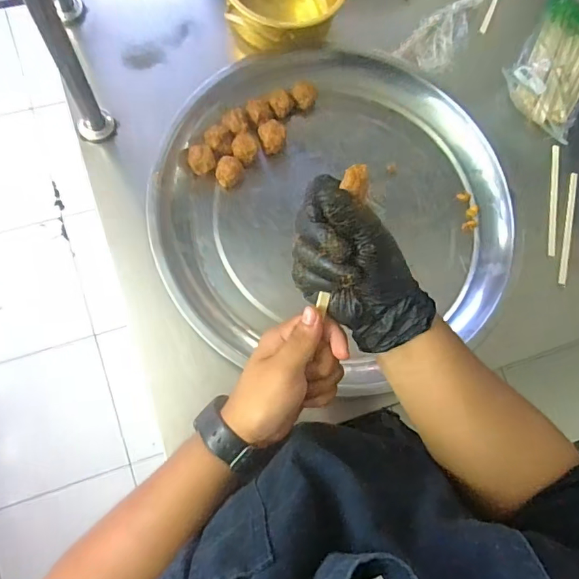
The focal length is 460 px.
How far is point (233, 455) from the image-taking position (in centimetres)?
34.7

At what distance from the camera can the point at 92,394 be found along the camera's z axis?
4.584ft

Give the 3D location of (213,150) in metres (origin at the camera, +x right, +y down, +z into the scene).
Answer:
(-0.102, -0.184, 0.628)

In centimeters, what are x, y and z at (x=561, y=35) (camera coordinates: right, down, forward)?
(43.9, -40.7, 78.3)

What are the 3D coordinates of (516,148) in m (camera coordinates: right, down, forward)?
(0.353, -0.217, 0.740)

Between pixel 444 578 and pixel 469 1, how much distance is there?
2.764 feet

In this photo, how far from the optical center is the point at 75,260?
1465 mm

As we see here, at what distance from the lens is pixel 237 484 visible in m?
0.347

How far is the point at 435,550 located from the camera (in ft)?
0.782

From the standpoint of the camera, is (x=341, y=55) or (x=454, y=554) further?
(x=341, y=55)

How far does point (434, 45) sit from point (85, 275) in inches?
46.24

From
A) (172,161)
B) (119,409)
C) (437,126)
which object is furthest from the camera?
(119,409)

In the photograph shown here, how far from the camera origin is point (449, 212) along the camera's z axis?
670 mm

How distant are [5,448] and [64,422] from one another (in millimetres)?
176

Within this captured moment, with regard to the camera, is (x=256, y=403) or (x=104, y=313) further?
(x=104, y=313)

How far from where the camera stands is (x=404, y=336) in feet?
1.156

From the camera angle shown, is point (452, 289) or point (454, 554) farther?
point (452, 289)

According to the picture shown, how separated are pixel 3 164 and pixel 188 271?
1.313 metres

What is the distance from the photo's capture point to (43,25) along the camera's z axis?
1.601 ft

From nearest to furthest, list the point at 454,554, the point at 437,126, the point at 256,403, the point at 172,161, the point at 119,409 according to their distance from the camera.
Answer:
the point at 454,554 → the point at 256,403 → the point at 172,161 → the point at 437,126 → the point at 119,409

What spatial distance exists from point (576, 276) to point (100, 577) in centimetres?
68.0

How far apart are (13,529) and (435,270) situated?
1381 mm

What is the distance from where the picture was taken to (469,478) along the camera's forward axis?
36.0cm
